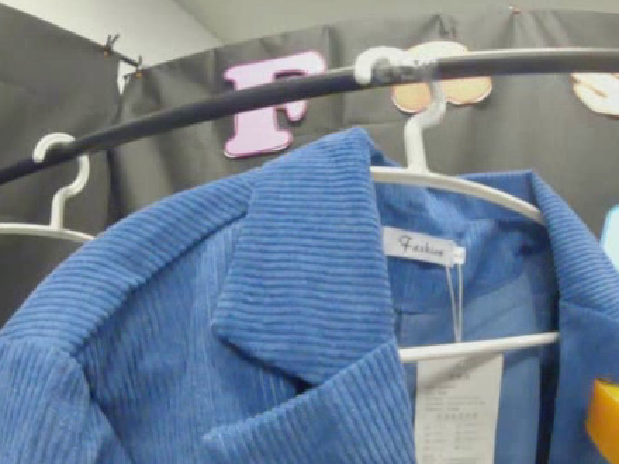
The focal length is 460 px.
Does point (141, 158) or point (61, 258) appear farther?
point (141, 158)

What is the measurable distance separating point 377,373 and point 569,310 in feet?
0.474

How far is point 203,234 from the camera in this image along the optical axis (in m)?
0.162

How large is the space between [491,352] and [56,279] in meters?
0.217

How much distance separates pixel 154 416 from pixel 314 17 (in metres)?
2.971

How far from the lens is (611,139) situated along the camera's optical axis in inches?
31.63

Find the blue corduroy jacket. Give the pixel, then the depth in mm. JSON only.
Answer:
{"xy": [262, 429], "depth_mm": 129}

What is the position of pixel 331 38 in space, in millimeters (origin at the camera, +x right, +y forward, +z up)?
(72, 1142, 610)

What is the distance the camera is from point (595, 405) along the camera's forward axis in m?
0.178

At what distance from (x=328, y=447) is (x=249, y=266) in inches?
2.97

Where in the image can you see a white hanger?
(473, 190)

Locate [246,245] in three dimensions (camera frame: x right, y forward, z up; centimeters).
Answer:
(-2.2, 15.7, -0.5)

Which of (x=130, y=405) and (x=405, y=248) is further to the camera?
(x=405, y=248)

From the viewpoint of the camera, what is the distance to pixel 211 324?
14.7 cm

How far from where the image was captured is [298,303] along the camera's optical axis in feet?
0.492

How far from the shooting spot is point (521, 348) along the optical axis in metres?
0.232

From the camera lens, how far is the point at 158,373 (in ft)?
0.454

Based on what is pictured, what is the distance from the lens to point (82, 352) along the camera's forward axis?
0.134m

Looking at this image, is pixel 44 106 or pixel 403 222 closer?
pixel 403 222
